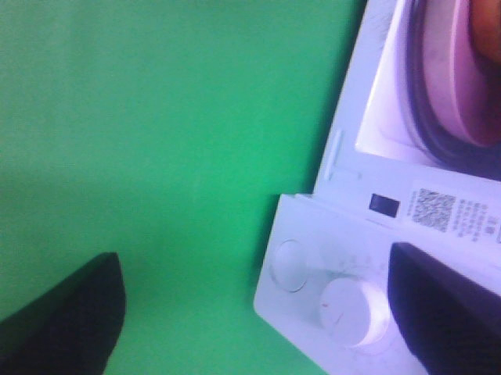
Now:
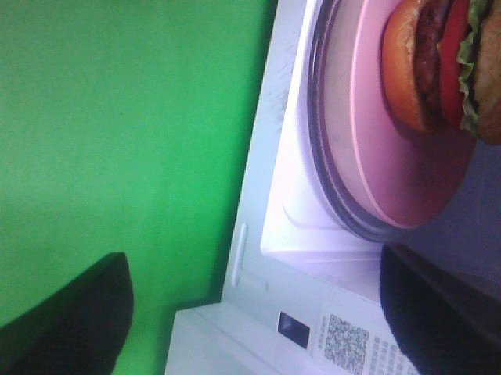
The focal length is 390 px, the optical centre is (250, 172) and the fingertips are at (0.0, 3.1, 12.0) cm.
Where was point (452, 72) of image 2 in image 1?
out of view
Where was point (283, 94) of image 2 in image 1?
[388, 16]
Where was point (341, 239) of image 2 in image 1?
[415, 155]
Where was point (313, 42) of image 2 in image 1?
out of view
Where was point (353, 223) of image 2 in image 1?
[430, 142]
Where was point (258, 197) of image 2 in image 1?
[356, 106]
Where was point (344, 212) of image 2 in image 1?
[424, 130]
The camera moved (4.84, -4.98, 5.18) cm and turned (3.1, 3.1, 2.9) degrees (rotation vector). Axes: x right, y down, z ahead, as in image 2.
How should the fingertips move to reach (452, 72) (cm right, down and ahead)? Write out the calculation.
Same point in image 1: out of view, so can't triangulate
Depth by eye ≈ 23.5 cm
Right of the camera ≈ 12.0 cm
Down from the camera ≈ -6.0 cm
From the fingertips = (right, down, depth) − fingertips = (12.0, -6.0, 23.5) − (0.0, 3.1, 12.0) = (12.0, -9.1, 11.5) cm
If I closed now, would that point be between the fingertips? no
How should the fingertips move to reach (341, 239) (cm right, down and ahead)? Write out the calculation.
Same point in image 1: (415, 155)
Lens distortion: small
Corrected for the turn = (415, 155) rotated by (-3.1, -3.1, -2.9) degrees = (390, 169)
Shift in y = 169 − 239 = -70 px
Pixels from centre = 169 − 172 = -3 px
Depth = (focal length × move down − pixels from centre × move ahead) / shift = (390 × (-4.98) − (-3) × 5.18) / (-70) = (-1942.2 − (-15.54)) / (-70) = -1926.66 / (-70) = 27.5 cm
Right of the camera = (x − centre x) × depth / focal length = (341 − 250) × 27.5 / 390 = 6.4 cm
Down from the camera = (y − centre y) × depth / focal length = (239 − 172) × 27.5 / 390 = 4.7 cm
From the fingertips = (right, down, depth) − fingertips = (6.4, 4.7, 27.5) − (0.0, 3.1, 12.0) = (6.4, 1.6, 15.5) cm
If I closed now, would that point be between the fingertips? no
